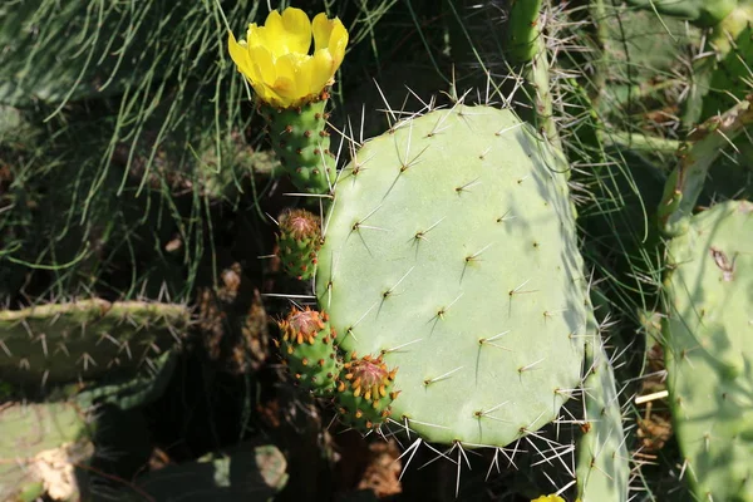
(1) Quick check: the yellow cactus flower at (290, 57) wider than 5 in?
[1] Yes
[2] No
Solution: 2
